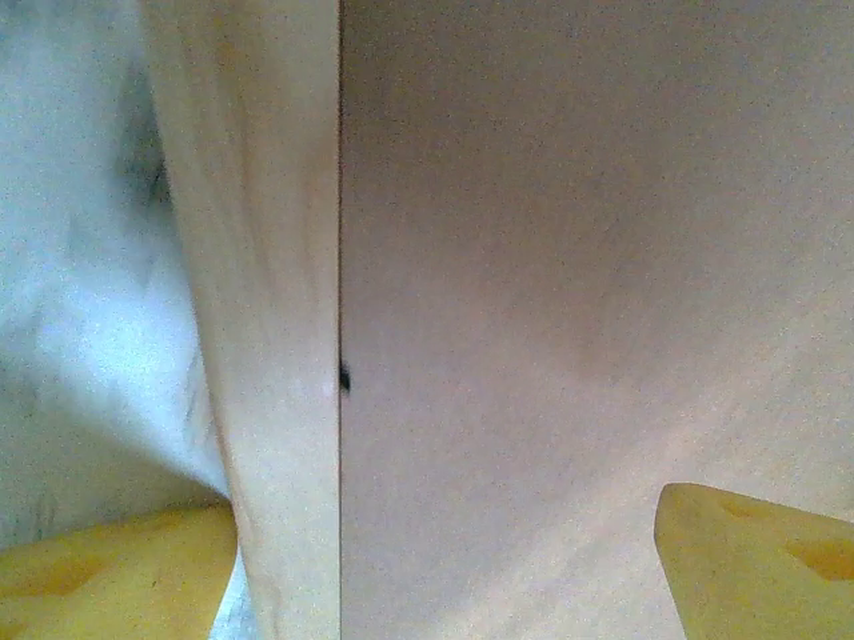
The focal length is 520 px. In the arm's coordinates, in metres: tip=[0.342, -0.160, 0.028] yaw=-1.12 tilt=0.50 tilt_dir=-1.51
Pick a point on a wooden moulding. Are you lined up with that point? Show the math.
Wooden moulding: at (244, 72)
Spot straight below the gripper: (405, 449)
Error right in the picture ≈ -0.016 m
Error up in the picture ≈ 0.072 m
Picture right, in the arm's axes = (cos(yaw), sin(yaw)) = (cos(-1.12), sin(-1.12)) = (0.436, -0.900)
Picture up, in the arm's axes = (-sin(yaw), cos(yaw)) = (0.900, 0.436)
Move = error right * picture right + error up * picture up = -0.016 * (0.436, -0.900) + 0.072 * (0.900, 0.436) = (0.058, 0.046) m
New position = tip + move = (0.342, -0.160) + (0.058, 0.046) = (0.400, -0.114) m
Length of the move = sqrt(0.058^2 + 0.046^2) = 0.074 m
Lined up (within 0.02 m)? 0.074 >= 0.02, so no
